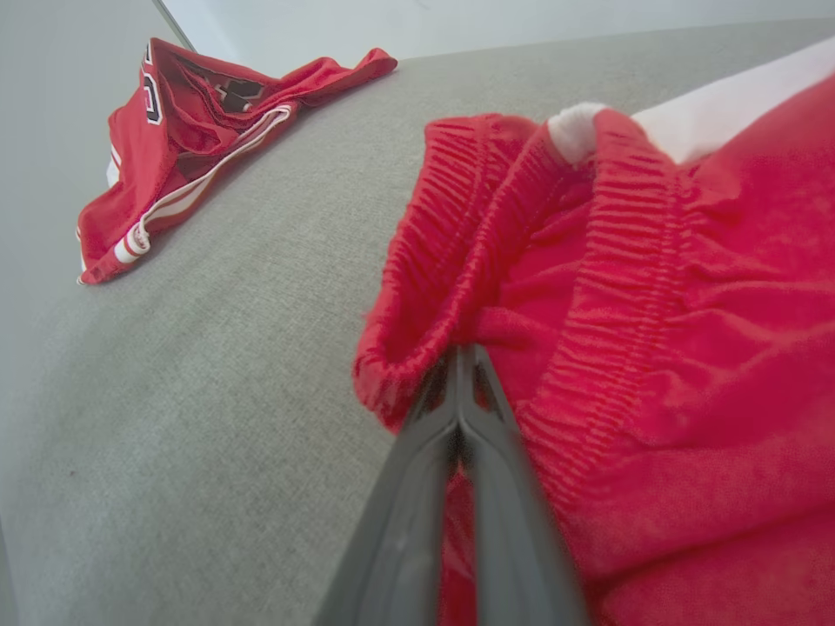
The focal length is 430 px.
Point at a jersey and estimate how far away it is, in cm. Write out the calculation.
Location: (205, 123)
Endpoints: (146, 49), (234, 165)
Size in the image = sqrt((234 - 146)^2 + (165 - 49)^2) = 146 px
True size ≈ 10.0 cm
Depth = focal length * true size / size in the image = 430 * 10.0 / 146 = 29.5 cm
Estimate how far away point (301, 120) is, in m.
0.34
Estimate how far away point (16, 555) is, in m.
0.15
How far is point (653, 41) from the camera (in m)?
0.25
